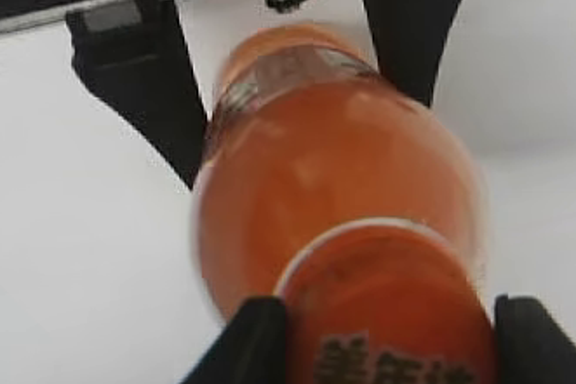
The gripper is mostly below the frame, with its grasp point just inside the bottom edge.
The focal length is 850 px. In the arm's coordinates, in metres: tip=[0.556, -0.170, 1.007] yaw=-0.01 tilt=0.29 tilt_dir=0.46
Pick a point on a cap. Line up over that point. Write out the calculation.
Cap: pixel (385, 370)
Where the gripper would land: (392, 370)
Error right in the image ≈ -0.005 m
Error up in the image ≈ 0.007 m
Image right, in the arm's axes = (cos(yaw), sin(yaw)) = (cos(-0.01), sin(-0.01)) = (1.000, -0.010)
Image up, in the arm's axes = (-sin(yaw), cos(yaw)) = (0.010, 1.000)
Move = error right × image right + error up × image up = -0.005 × (1.000, -0.010) + 0.007 × (0.010, 1.000) = (-0.005, 0.007) m
New position = tip + move = (0.556, -0.170) + (-0.005, 0.007) = (0.551, -0.163) m
Length of the move = √((-0.005)² + 0.007²) = 0.009 m
Lined up before the move (within 0.02 m)? 0.009 < 0.02, so yes
